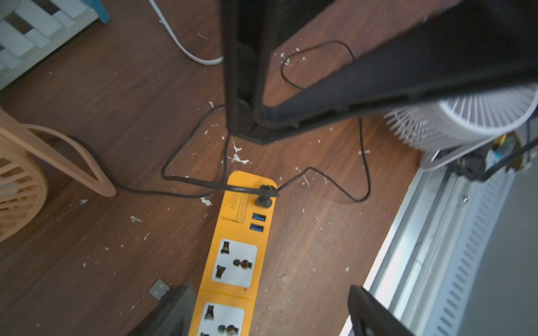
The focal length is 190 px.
Q1. Planning a pinch grasp on the socket at x=236, y=257: how wide is it, in inches?
A1. 1.4 inches

Q2. the depth at the socket at x=236, y=257, in inches?
A2. 6.9 inches

